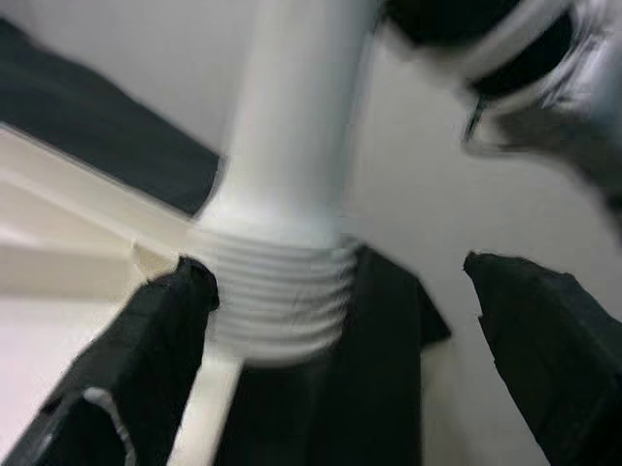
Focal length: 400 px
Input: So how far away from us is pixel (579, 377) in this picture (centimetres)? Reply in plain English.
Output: Measured from the camera, pixel (579, 377) is 6.4 centimetres away.
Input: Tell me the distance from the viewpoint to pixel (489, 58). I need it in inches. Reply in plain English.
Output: In camera coordinates, pixel (489, 58) has a depth of 6.4 inches.
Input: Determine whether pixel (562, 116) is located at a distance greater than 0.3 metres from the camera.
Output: no
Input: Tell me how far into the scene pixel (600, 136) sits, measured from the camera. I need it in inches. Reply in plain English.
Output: From the lens, pixel (600, 136) is about 7.4 inches away.
